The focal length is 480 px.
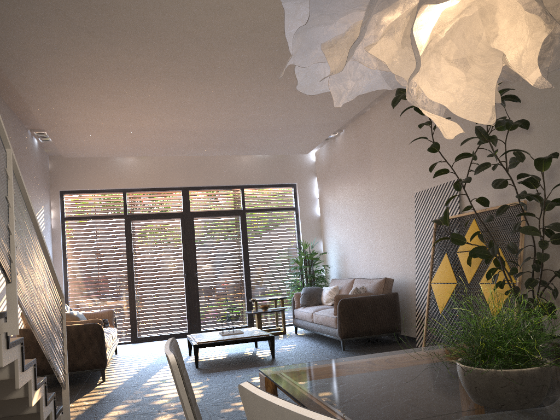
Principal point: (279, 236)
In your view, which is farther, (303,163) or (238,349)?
(303,163)

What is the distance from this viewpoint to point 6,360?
2539 mm

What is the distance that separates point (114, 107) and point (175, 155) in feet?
8.77

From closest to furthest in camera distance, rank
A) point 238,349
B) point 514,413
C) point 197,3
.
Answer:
point 514,413
point 197,3
point 238,349

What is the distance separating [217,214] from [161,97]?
3775mm

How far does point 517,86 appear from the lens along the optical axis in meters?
4.63

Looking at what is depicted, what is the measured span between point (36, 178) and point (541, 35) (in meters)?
7.90

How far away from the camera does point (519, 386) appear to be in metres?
1.21

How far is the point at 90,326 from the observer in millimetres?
5638

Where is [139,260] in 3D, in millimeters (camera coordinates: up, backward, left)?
(-446, -9240, 2687)

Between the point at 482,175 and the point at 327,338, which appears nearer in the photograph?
the point at 482,175

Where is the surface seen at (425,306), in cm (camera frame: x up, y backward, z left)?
(-88, -612, -184)

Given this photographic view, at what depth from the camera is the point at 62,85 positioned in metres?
5.53

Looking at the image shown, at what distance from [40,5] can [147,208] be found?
562 centimetres

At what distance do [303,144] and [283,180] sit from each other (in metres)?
1.17

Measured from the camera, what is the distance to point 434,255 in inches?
231

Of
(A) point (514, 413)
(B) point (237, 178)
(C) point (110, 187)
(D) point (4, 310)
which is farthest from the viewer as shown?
(B) point (237, 178)

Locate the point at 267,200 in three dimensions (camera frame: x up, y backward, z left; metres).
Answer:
(0.75, -10.00, 0.25)

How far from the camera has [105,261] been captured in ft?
29.8

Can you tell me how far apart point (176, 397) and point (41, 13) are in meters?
3.59

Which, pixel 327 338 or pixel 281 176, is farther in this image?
pixel 281 176

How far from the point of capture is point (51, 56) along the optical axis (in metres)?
4.82

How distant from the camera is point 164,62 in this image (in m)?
5.15
